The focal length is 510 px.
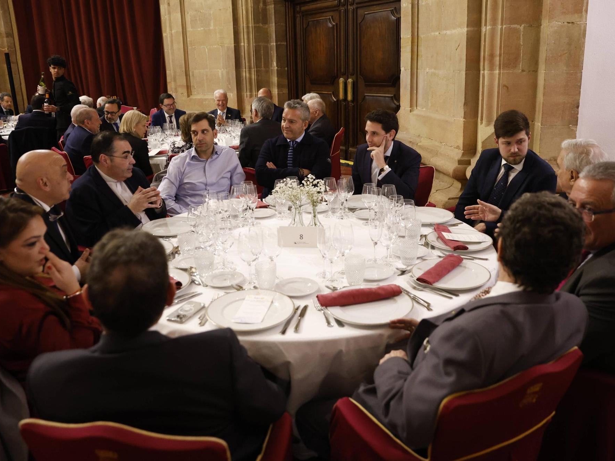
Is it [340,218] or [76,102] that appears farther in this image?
[76,102]

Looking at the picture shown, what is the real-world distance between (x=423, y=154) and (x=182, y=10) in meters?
6.22

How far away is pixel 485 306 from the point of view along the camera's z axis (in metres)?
1.45

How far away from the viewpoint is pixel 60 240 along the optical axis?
2664 mm

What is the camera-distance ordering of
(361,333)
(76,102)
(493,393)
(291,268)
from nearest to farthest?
(493,393) < (361,333) < (291,268) < (76,102)

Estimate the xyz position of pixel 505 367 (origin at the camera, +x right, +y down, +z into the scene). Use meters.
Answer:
(0.54, 0.37, 1.41)

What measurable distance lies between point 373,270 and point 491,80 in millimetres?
3334

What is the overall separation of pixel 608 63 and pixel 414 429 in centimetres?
456

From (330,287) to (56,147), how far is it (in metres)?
7.34

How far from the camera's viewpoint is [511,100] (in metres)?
4.84

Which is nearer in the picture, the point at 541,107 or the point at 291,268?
the point at 291,268

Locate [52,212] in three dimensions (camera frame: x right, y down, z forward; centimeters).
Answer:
(-135, -9, 268)

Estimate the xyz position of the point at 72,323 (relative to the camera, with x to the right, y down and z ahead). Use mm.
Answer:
(-846, 335, 1829)

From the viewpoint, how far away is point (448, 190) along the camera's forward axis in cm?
562

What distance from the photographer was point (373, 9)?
7.60 meters

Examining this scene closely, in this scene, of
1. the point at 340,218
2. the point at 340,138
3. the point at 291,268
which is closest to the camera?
the point at 291,268

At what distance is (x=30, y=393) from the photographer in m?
1.35

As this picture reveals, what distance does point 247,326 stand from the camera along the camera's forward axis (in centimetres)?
186

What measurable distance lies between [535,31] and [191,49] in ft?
22.8

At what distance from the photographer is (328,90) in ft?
28.8

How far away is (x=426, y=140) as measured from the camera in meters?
6.00

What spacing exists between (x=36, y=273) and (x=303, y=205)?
1763mm

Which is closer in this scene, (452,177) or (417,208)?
(417,208)
